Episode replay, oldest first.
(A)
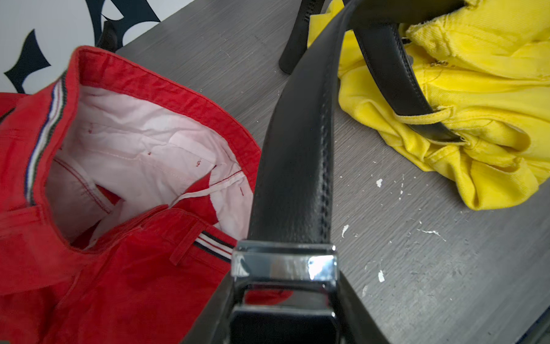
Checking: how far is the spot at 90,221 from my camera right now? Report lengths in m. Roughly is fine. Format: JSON {"answer_m": 0.24}
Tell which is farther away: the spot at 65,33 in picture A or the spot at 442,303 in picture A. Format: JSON {"answer": "spot at 65,33 in picture A"}
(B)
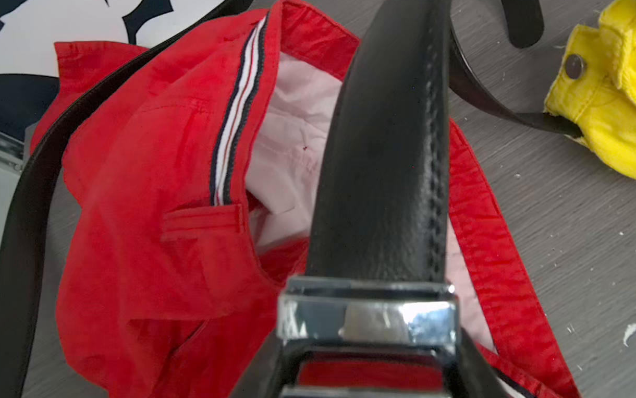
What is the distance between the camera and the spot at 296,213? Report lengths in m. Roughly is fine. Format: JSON {"answer_m": 0.28}
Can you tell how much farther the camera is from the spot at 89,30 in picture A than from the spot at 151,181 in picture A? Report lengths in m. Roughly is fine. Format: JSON {"answer_m": 0.13}
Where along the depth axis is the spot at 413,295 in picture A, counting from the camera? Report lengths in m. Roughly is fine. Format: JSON {"answer_m": 0.23}
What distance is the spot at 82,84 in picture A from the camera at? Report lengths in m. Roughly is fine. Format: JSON {"answer_m": 0.19}
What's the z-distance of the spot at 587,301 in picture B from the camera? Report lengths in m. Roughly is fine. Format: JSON {"answer_m": 0.24}
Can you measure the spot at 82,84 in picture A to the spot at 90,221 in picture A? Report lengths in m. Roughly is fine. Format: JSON {"answer_m": 0.14}
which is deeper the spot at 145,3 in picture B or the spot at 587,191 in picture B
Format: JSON {"answer": "spot at 145,3 in picture B"}
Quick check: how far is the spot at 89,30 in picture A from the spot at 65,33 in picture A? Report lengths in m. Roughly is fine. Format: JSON {"answer_m": 0.04}
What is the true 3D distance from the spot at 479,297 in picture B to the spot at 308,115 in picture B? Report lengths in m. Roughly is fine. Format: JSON {"answer_m": 0.18}
